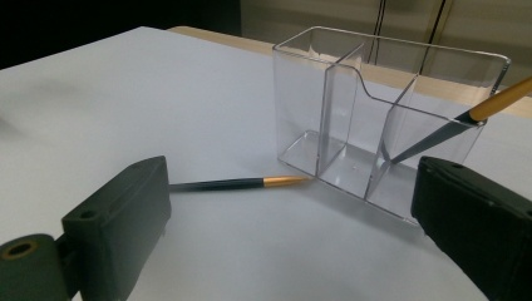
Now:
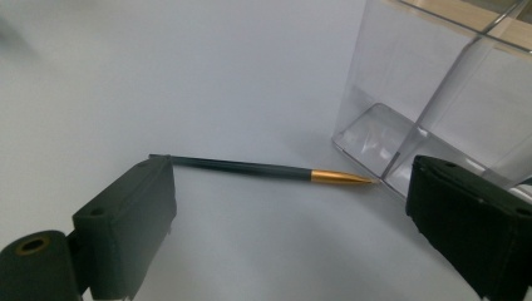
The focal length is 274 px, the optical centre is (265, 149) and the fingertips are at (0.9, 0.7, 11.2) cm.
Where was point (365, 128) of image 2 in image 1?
[302, 147]
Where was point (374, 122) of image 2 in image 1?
[307, 142]
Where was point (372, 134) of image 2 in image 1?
[307, 151]
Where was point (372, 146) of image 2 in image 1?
[308, 158]
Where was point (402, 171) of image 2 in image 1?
[329, 169]
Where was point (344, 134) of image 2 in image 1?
[286, 153]
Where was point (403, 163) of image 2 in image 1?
[331, 165]
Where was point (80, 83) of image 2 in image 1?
[66, 147]
